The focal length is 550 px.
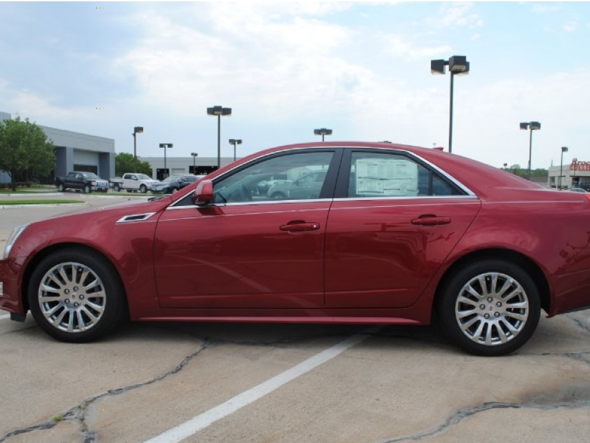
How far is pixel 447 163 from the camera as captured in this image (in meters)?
4.31

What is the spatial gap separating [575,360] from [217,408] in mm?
2714

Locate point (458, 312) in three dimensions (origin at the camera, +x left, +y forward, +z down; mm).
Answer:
(-1216, 4093, 679)

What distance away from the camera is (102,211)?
4476mm

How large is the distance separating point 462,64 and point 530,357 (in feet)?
45.2

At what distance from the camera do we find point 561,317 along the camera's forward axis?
5364 mm

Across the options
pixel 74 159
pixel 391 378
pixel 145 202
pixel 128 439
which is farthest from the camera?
pixel 74 159

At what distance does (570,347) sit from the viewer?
4.44 metres

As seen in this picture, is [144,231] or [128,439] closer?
[128,439]

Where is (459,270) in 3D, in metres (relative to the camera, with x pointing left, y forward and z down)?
(-1.22, 4.11, 0.37)

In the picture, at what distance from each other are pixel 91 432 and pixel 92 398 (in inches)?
19.1

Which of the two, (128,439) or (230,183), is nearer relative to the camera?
(128,439)

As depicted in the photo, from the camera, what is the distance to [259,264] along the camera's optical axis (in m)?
4.16

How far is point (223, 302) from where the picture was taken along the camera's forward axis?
14.0 ft

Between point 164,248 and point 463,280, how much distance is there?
89.1 inches

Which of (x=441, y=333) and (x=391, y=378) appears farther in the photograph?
(x=441, y=333)

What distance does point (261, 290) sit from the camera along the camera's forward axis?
421 cm

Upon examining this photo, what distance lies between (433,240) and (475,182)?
23.2 inches

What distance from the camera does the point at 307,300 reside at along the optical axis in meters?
4.18

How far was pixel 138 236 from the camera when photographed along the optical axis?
4.32 m

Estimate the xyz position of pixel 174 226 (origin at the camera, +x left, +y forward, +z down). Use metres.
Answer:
(0.93, 4.29, 0.04)

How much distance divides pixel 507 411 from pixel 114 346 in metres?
2.94

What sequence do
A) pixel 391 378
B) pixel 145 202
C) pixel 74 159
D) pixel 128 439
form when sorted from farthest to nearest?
1. pixel 74 159
2. pixel 145 202
3. pixel 391 378
4. pixel 128 439
